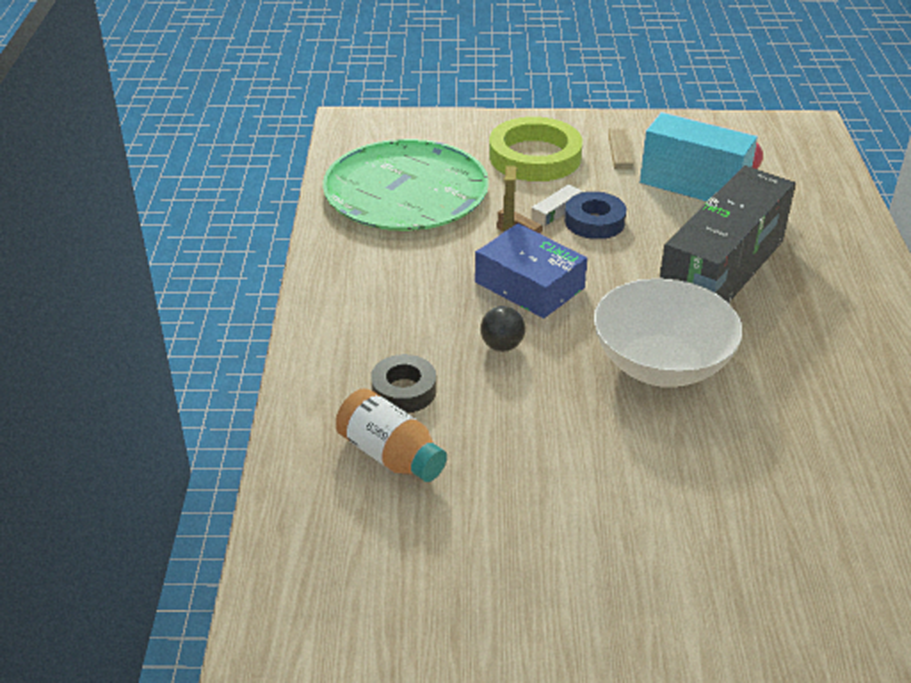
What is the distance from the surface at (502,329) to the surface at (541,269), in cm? about 9.6 centimetres
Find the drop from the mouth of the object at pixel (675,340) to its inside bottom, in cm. about 4.5 centimetres
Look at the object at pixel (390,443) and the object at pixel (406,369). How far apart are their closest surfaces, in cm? about 1.4 centimetres
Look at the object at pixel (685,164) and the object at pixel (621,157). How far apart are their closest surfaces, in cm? about 1.7 centimetres
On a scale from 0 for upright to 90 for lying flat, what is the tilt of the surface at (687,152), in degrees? about 1°
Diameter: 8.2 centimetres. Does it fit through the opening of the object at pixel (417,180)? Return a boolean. true
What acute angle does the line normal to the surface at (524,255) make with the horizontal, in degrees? about 90°
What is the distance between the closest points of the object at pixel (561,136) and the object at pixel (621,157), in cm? about 3.7 centimetres
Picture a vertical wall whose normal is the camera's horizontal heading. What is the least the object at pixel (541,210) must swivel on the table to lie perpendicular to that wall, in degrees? about 43°
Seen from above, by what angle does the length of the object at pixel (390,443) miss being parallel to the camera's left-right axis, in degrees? about 43°
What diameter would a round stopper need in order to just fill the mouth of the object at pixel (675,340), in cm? about 13.0 centimetres
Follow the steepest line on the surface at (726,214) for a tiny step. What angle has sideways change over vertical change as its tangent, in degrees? about 90°
